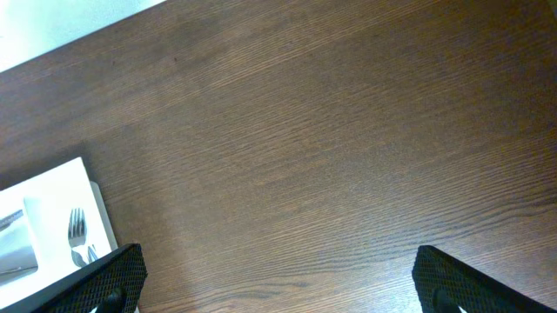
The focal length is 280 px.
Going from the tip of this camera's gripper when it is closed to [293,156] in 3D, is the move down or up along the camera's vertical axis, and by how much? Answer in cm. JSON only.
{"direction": "up", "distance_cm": 3.4}

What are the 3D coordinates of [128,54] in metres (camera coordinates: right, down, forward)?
(-0.207, -0.142, 0.394)

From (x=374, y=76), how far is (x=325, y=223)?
0.191 meters

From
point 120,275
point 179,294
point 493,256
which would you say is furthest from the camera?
point 179,294

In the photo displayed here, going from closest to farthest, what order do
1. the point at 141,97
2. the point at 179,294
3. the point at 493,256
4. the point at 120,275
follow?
the point at 120,275, the point at 493,256, the point at 179,294, the point at 141,97

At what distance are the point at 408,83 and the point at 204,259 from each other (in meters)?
0.335

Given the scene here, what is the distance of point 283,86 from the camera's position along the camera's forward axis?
361 mm

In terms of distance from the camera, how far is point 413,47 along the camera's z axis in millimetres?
344

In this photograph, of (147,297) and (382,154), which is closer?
(382,154)

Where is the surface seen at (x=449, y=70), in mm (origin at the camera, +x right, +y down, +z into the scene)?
(208, -102, 336)

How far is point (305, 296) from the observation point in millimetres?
340

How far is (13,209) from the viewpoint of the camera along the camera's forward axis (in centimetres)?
38.6

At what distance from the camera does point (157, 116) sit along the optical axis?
0.381 meters

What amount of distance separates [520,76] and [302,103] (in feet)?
0.834

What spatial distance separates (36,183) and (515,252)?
0.566 meters

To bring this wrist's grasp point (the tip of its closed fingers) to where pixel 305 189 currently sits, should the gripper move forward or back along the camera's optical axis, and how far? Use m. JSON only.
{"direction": "forward", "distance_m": 0.254}

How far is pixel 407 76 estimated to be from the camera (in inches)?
13.47

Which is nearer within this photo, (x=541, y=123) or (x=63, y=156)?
(x=541, y=123)

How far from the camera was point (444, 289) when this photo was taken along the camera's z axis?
7.8 centimetres

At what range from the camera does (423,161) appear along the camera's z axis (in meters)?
0.333

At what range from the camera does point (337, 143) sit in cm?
34.8

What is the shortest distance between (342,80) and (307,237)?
0.199 meters

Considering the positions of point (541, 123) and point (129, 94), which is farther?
point (129, 94)

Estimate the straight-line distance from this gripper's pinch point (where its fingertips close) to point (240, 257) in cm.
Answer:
27.8

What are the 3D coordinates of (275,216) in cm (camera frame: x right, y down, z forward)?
(-0.1, 7.5, 35.1)

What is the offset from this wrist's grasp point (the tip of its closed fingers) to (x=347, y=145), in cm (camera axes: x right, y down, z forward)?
(8.8, -4.7, 25.1)

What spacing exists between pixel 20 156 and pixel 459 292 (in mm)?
534
